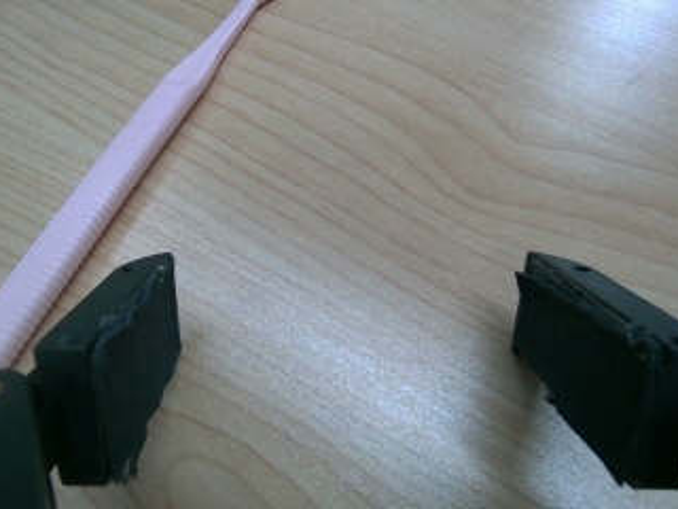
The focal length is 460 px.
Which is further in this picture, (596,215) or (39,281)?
(596,215)

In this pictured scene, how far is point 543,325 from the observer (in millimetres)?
84

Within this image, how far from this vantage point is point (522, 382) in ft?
0.340

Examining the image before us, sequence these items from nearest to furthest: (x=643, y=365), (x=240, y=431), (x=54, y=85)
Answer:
(x=643, y=365)
(x=240, y=431)
(x=54, y=85)

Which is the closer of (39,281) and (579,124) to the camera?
(39,281)

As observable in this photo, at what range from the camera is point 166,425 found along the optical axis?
0.310ft

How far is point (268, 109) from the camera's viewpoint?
0.458ft

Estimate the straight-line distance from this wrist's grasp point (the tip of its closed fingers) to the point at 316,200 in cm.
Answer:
2.5

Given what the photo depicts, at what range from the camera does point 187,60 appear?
144mm

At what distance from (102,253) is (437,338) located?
0.085m

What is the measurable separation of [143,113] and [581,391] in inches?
4.97

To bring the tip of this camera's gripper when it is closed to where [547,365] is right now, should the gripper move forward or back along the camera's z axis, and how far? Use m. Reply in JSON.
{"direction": "back", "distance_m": 0.030}

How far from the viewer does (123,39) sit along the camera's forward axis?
15.3 cm

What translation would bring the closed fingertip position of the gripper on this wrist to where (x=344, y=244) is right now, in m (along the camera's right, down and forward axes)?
(0.000, -0.009, 0.005)

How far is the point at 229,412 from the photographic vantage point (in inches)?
3.80

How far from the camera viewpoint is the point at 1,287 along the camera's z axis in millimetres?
103

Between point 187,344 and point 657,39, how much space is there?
181 mm

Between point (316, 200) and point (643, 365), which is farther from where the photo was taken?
point (316, 200)

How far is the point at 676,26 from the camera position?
167mm

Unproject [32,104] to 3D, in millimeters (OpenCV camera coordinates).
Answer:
(-95, -47, 136)

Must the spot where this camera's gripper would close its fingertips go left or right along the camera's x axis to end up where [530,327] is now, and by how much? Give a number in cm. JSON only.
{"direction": "right", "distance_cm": 3.5}

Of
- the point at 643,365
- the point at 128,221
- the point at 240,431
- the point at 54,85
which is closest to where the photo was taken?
the point at 643,365

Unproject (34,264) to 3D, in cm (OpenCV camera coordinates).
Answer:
(-7.3, 0.2, 10.5)

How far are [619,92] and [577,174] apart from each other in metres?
0.040

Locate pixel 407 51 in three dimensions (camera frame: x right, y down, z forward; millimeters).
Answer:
(23, -68, 155)

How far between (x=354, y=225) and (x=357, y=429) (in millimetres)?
50

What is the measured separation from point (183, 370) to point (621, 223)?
11.6 centimetres
